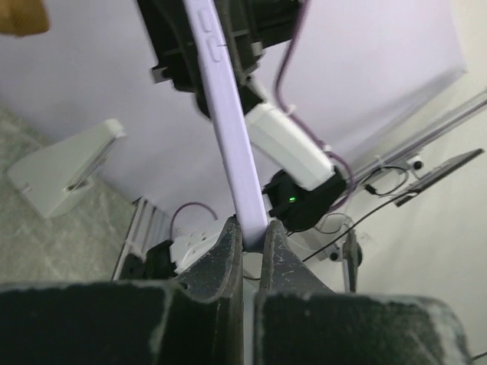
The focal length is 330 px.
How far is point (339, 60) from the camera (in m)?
0.769
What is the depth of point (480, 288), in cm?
162.3
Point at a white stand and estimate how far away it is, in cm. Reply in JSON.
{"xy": [51, 175], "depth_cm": 55.8}
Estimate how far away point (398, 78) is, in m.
0.839
